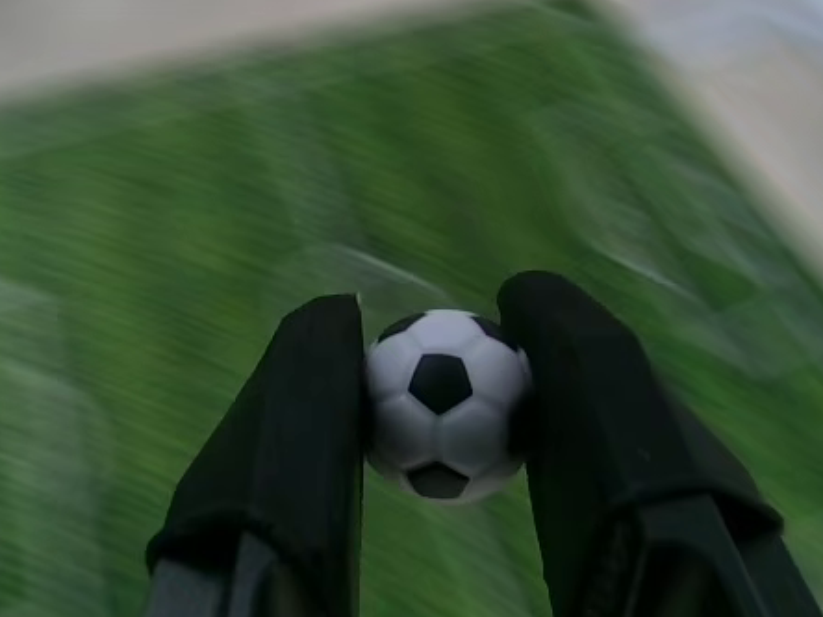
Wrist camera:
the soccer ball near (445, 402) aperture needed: 1.7 cm
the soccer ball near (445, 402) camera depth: 8.1 cm
